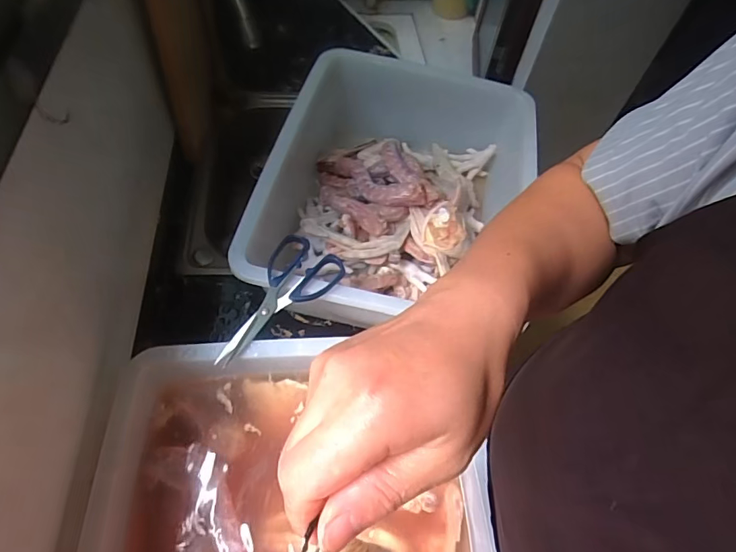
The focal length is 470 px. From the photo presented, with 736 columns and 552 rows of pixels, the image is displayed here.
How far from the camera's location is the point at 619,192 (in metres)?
0.311

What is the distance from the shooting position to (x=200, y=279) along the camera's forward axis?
753mm

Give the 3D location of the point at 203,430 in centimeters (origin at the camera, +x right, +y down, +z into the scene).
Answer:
(-18.6, 17.3, 52.3)

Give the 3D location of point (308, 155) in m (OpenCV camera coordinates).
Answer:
(-0.114, -0.228, 0.884)

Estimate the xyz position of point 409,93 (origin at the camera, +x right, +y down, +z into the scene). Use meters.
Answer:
(0.076, -0.338, 0.872)

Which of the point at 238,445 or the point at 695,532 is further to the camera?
the point at 238,445

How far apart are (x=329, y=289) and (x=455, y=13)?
85.21 inches

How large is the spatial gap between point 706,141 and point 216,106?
857mm

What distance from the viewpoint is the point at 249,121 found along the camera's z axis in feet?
3.529

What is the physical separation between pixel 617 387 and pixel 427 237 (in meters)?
0.476

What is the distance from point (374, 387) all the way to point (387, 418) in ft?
0.041

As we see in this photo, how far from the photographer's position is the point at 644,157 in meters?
0.291

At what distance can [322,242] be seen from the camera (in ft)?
2.504

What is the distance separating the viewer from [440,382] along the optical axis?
0.190 meters

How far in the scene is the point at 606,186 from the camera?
32.1cm

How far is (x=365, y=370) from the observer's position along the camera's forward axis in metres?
0.190

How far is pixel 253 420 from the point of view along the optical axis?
53.8cm

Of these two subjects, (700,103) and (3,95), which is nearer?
(700,103)

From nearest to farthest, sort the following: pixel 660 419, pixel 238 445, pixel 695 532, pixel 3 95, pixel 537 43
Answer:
pixel 695 532 < pixel 660 419 < pixel 3 95 < pixel 238 445 < pixel 537 43

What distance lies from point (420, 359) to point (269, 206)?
605 mm

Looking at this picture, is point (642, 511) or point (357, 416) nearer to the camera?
point (357, 416)

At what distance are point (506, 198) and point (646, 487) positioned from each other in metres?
0.761

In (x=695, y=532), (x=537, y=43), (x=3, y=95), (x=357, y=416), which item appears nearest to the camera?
(x=357, y=416)
